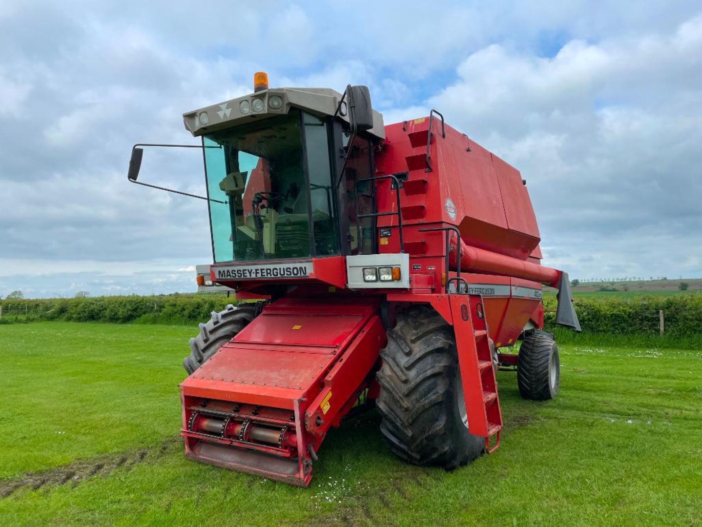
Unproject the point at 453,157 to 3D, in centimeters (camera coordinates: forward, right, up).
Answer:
(625, 117, 120)

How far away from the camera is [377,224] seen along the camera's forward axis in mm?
5805

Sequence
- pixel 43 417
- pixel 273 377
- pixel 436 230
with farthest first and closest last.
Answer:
pixel 43 417 → pixel 436 230 → pixel 273 377

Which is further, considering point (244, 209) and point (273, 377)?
point (244, 209)

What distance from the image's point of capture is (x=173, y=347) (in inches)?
653

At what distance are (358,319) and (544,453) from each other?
2.19m

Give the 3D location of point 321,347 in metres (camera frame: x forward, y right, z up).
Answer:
(4.95, -0.27, -0.75)

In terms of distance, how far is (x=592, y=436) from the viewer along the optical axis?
5.92 metres

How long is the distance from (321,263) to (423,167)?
1621 millimetres

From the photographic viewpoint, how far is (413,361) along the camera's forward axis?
4.65m

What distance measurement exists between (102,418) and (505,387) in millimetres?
6177

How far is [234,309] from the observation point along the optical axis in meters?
6.73

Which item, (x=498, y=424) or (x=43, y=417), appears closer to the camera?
(x=498, y=424)

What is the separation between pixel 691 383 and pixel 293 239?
7.62 metres

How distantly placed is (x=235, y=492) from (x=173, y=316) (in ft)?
82.3

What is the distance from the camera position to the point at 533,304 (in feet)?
28.2

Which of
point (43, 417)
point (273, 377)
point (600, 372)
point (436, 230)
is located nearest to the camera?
point (273, 377)

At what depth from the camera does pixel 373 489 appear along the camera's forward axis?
4414 mm

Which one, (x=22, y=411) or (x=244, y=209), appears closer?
(x=244, y=209)

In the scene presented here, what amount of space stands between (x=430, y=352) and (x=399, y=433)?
724 millimetres

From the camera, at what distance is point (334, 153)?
5219 millimetres

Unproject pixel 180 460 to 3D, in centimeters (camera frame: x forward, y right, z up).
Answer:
(507, -157, -182)

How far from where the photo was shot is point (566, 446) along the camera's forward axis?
553cm
